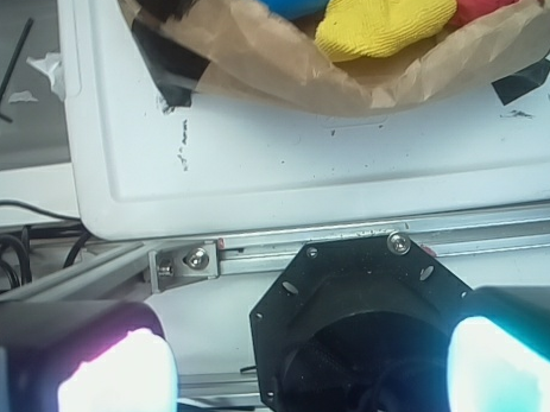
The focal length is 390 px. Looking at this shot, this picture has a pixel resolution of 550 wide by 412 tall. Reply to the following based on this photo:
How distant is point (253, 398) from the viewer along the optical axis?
311 mm

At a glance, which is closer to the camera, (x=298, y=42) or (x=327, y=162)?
(x=298, y=42)

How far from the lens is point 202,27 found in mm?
172

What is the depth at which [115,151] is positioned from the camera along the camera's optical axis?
0.301m

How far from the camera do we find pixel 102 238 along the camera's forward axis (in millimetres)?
315

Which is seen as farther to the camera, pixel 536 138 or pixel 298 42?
pixel 536 138

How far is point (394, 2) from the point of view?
0.230 m

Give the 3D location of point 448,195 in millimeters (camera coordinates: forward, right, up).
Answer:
(269, 122, 7)

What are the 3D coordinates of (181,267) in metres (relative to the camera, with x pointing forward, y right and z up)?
(0.303, -0.071, -0.047)

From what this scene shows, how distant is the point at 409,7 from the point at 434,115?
76 millimetres

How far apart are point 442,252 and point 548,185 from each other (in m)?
0.088

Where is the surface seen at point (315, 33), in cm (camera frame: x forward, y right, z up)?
(25.5, 2.7, 11.5)

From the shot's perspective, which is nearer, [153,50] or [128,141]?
[153,50]

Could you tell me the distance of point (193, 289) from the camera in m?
0.314

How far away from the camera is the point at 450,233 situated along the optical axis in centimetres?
27.3

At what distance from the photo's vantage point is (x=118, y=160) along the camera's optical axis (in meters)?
0.302

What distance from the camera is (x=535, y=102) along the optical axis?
25.6 centimetres

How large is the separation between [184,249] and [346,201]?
12.6 cm

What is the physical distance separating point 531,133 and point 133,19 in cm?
26.2

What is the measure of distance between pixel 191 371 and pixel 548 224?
293 mm

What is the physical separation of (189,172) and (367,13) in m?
0.166
